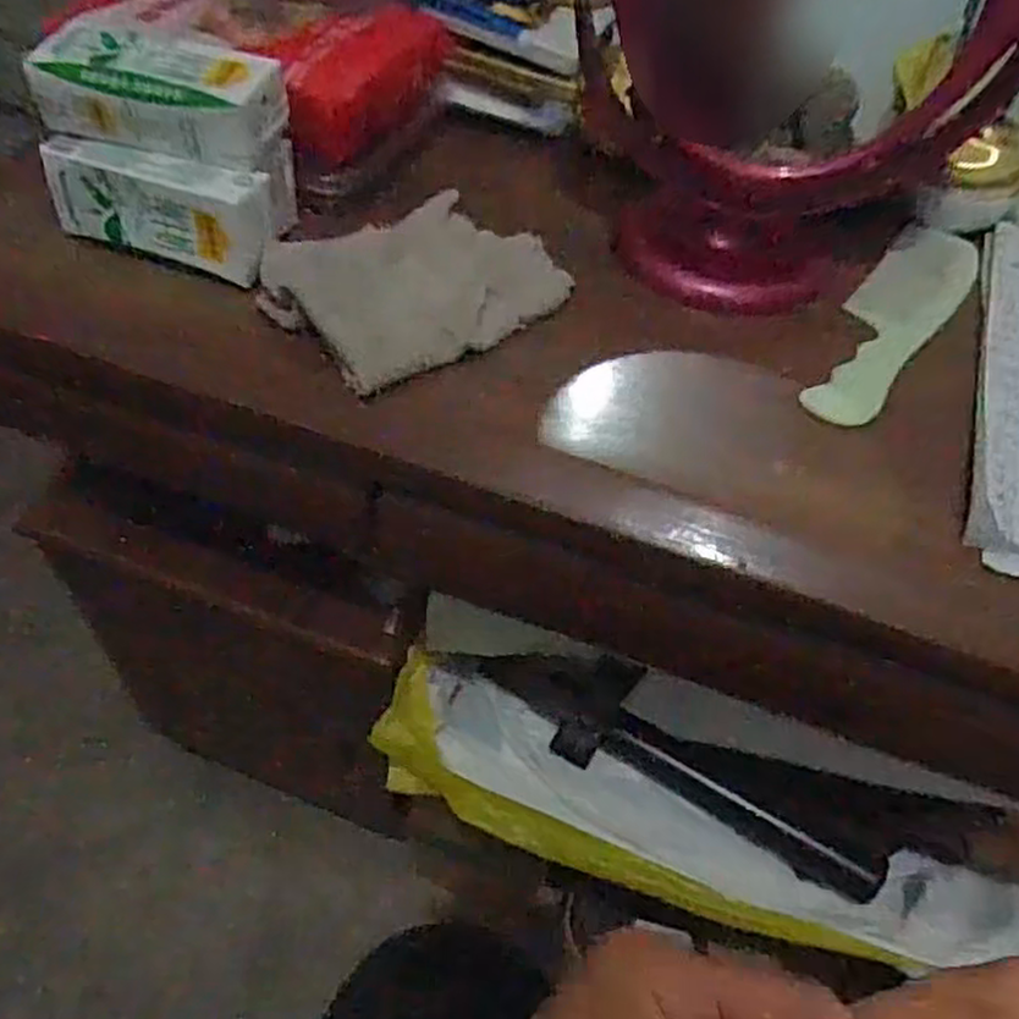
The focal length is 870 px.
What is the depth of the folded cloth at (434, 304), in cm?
45.8
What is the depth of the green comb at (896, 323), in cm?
48.7
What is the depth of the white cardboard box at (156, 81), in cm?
44.7
